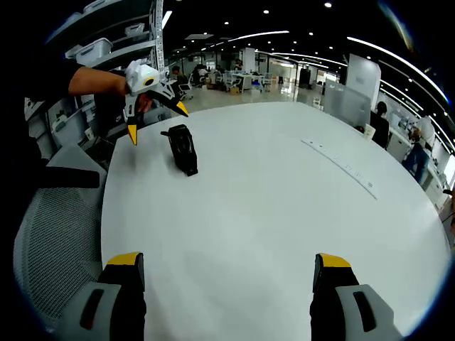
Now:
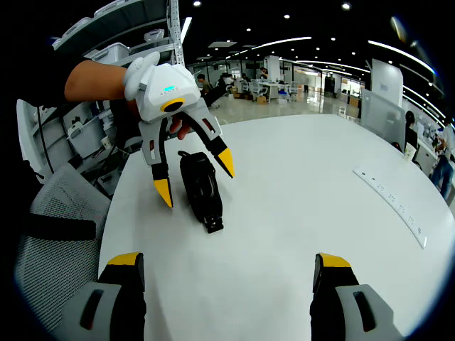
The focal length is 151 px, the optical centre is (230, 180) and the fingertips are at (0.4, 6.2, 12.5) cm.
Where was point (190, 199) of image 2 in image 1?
[175, 156]
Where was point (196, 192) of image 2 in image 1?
[180, 147]
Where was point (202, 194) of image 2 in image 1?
[185, 148]
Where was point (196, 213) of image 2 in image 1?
[179, 166]
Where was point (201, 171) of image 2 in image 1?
[185, 134]
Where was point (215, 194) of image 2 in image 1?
[192, 150]
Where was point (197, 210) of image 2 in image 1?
[181, 162]
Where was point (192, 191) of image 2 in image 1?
[178, 148]
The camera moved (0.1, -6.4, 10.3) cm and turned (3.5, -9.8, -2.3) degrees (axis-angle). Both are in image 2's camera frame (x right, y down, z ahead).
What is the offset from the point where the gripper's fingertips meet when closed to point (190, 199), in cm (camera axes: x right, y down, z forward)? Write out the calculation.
Match in image 1: (175, 156)
Lens distortion: too large to triangulate
Depth by eye ~ 22.1 cm
Right of the camera ~ -6.0 cm
Down from the camera ~ 2.9 cm
From the fingertips = (right, down, depth) - fingertips = (-6.0, 2.9, 22.1) - (0.4, 6.2, 12.5) = (-6.4, -3.3, 9.6) cm
Between the fingers? no
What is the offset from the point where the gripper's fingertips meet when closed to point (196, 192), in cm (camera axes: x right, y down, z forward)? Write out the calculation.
Match in image 1: (180, 147)
Lens distortion: small
With the camera's turn undone = (180, 147) rotated by (-3.5, 9.8, 2.3) degrees = (209, 156)
Disparity in y = 156 - 192 = -36 px
Pixels from centre = 156 - 180 = -24 px
Depth = (focal length * move down - pixels from centre * move ahead) / disparity = (151 * (-6.4) - (-24) * 10.3) / (-36) = (-966.4 - (-247.2)) / (-36) = -719.2 / (-36) = 20.0 cm
Right of the camera = (x - centre x) * depth / focal length = (196 - 230) * 20.0 / 151 = -4.5 cm
Down from the camera = (y - centre y) * depth / focal length = (192 - 180) * 20.0 / 151 = 1.6 cm
From the fingertips = (right, down, depth) - fingertips = (-4.5, 1.6, 20.0) - (0.4, 6.2, 12.5) = (-4.9, -4.6, 7.5) cm
Between the fingers? no
